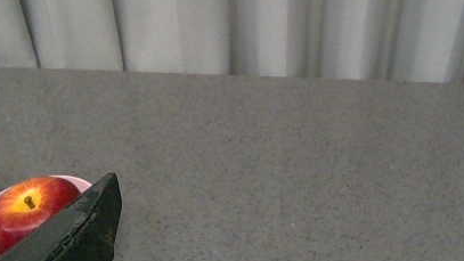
The apple at pixel [33, 200]: nearer than 30 cm to the end effector's fingertips? Reply YES or NO. NO
